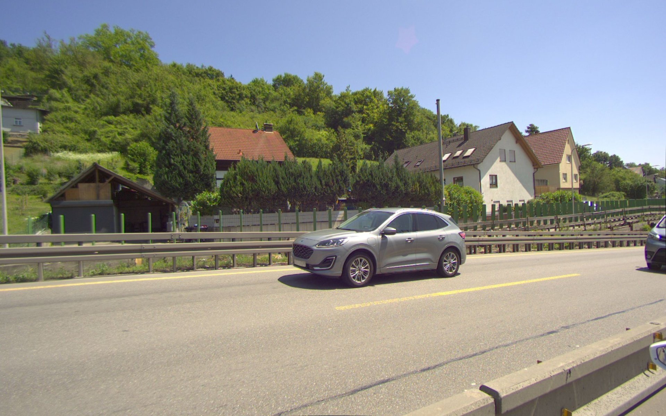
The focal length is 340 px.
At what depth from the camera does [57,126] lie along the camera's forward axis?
4102cm

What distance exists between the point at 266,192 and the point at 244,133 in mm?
17571

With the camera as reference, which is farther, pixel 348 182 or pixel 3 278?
pixel 348 182

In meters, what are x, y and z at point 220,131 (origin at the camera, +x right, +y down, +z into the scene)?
(-11.19, -7.38, 33.35)

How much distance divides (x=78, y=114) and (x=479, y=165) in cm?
4758

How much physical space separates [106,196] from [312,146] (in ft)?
139

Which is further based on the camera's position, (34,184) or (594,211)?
(34,184)

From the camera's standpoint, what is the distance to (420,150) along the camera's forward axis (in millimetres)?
45185

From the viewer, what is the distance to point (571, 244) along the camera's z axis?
18534 millimetres

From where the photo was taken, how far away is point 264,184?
61.3 ft

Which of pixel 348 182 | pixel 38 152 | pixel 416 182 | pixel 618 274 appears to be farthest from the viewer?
pixel 38 152

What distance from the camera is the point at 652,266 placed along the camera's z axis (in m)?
10.3

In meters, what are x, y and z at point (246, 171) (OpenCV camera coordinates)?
(-4.83, -2.04, 18.54)

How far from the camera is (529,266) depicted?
32.7ft

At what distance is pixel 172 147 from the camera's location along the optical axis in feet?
68.9

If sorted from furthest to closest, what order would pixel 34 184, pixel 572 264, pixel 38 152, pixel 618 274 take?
pixel 38 152
pixel 34 184
pixel 572 264
pixel 618 274

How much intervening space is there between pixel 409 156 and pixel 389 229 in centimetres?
3923

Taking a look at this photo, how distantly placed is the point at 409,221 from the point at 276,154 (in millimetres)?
25378

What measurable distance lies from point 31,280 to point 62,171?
1259 inches

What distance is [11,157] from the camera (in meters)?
35.4

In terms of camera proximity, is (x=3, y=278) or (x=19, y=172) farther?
(x=19, y=172)

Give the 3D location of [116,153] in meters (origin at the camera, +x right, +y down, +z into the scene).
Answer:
(-26.59, -6.65, 41.36)

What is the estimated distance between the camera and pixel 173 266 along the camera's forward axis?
27.2 ft
